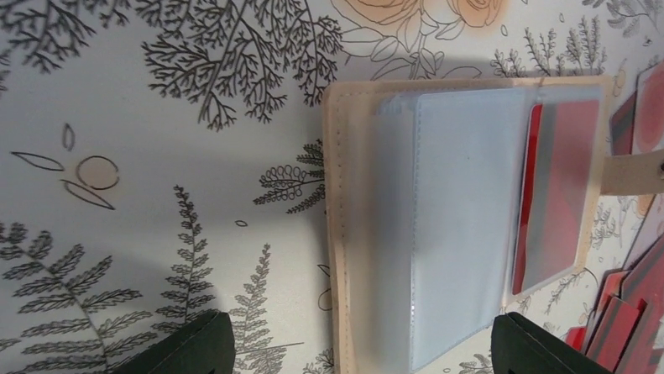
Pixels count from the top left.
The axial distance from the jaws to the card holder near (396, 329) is 2 cm.
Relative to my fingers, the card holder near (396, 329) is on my right.
